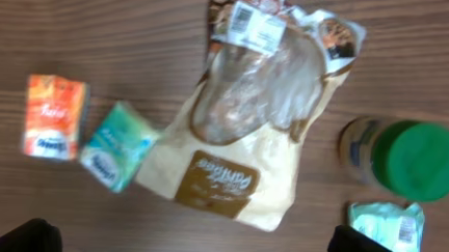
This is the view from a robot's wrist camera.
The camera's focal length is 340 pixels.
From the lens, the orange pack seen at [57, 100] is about 31.2 cm away.
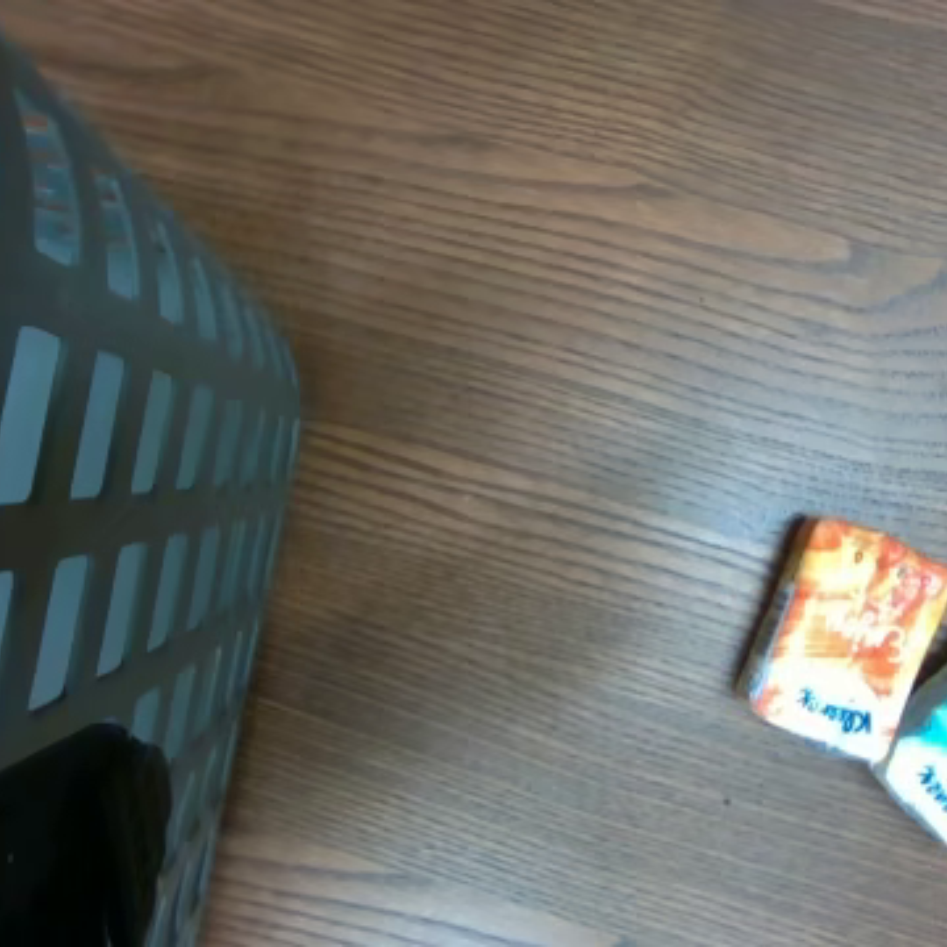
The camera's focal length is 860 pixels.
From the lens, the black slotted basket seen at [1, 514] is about 12.0 cm away.
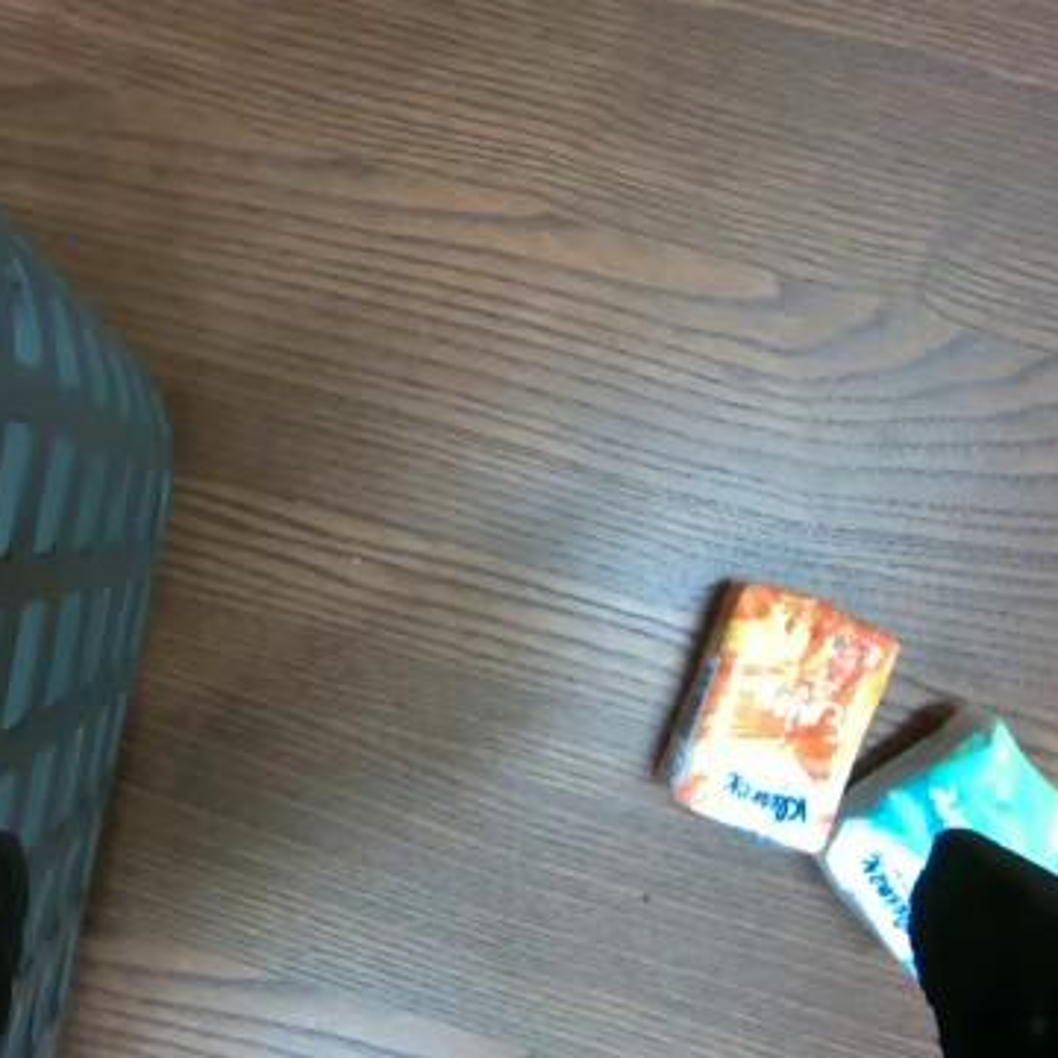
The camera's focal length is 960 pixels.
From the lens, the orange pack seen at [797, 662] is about 30.5 cm away.
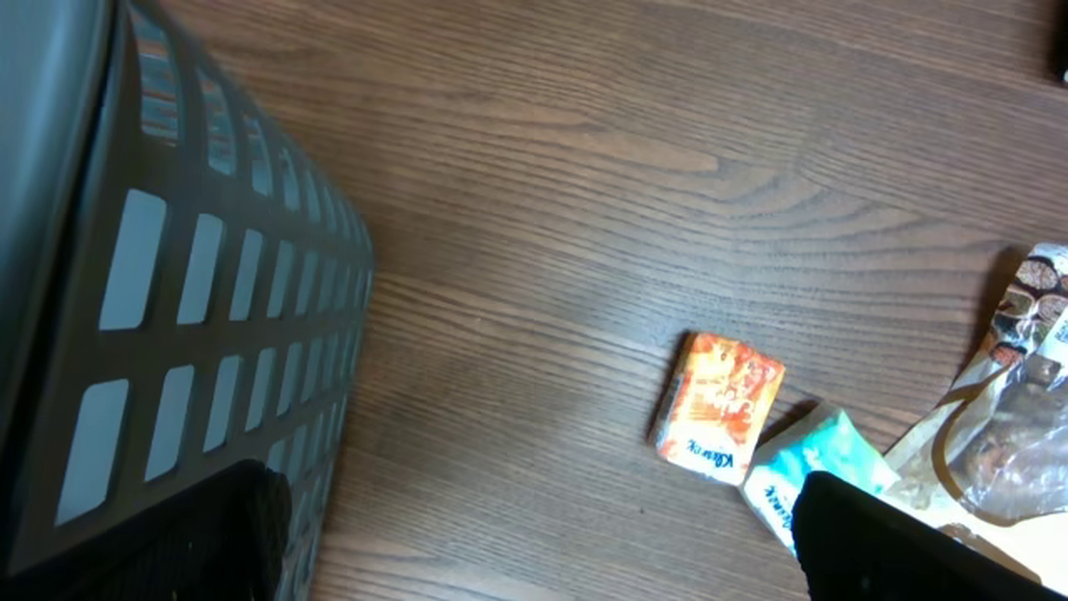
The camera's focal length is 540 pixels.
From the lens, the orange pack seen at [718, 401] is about 30.6 cm away.
